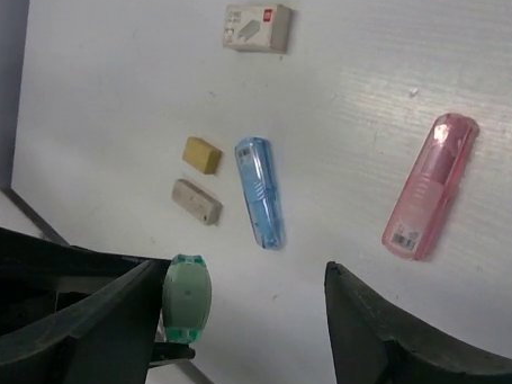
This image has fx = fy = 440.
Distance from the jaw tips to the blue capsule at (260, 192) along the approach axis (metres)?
~0.143 m
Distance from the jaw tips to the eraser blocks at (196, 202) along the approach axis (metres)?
~0.172 m
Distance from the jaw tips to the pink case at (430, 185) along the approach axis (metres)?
~0.091 m
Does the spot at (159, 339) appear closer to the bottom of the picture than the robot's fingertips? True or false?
true
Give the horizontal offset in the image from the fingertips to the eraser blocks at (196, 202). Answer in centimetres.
left: 5.0 cm
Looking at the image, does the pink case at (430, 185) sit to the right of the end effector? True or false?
true
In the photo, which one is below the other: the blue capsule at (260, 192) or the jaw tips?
the jaw tips
